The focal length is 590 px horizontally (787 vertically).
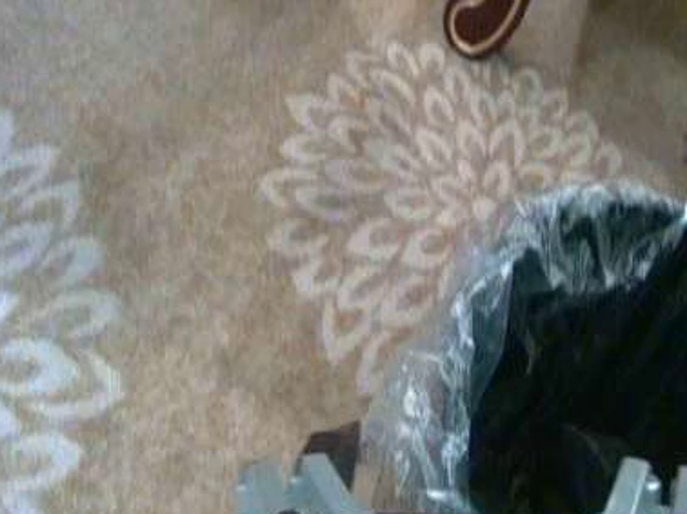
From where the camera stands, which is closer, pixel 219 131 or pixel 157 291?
pixel 157 291

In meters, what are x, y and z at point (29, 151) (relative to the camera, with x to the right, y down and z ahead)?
(-0.268, -0.069, 0.553)

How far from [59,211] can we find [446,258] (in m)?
0.339

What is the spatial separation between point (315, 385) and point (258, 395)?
0.044 m

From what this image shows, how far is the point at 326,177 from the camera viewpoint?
592 mm

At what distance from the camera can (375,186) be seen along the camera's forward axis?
0.597 meters

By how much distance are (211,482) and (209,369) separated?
2.76 inches

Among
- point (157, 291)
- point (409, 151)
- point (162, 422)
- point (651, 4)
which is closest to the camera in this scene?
point (162, 422)

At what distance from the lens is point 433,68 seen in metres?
0.705

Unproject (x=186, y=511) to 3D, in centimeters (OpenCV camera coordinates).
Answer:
(-10.4, 12.9, 41.6)

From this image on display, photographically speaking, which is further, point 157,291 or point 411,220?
point 411,220

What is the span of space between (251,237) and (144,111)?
15.4cm

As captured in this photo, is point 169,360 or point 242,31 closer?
point 169,360

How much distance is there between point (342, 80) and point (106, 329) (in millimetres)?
324

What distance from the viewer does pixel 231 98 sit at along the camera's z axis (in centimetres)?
62.6

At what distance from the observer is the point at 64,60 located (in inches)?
24.21

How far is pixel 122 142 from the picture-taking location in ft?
1.889

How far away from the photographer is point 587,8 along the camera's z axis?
835 mm

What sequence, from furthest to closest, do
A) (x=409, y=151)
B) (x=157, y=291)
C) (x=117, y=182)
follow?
(x=409, y=151)
(x=117, y=182)
(x=157, y=291)

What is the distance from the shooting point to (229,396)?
0.463m

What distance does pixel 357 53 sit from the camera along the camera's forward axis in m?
0.697

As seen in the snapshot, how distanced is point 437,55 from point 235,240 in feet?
1.085

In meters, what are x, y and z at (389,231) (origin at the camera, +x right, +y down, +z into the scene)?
(0.047, -0.019, 0.570)
